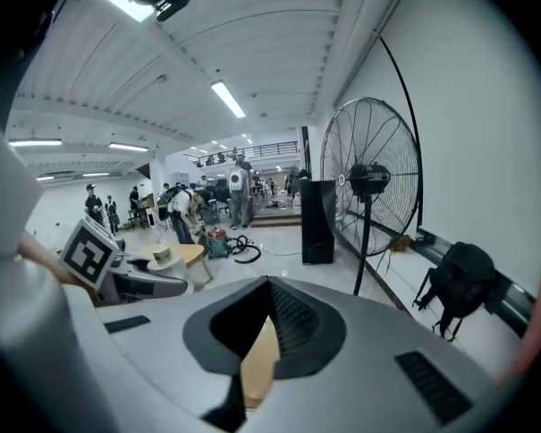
### Are the camera and the spot at pixel column 172, row 148 separated by more than 6 m?
No.

### Tell me which of the spot at pixel column 296, row 275 and the spot at pixel column 209, row 171 is more distant from the lens. Use a full sentence.
Of the spot at pixel column 296, row 275 and the spot at pixel column 209, row 171, the more distant from the viewpoint is the spot at pixel column 209, row 171.

### What's the camera depth reading for the spot at pixel column 379, row 139? Use a full sentence.
The spot at pixel column 379, row 139 sits 0.47 m from the camera.

### Let me know the depth of the spot at pixel column 306, row 103. Use a full sentence.
The estimated depth of the spot at pixel column 306, row 103 from the camera is 2.70 m.

### Estimate the camera's range to the spot at pixel column 304, row 112. Use a full sentence.
In camera coordinates, the spot at pixel column 304, row 112 has a depth of 3.17 m.

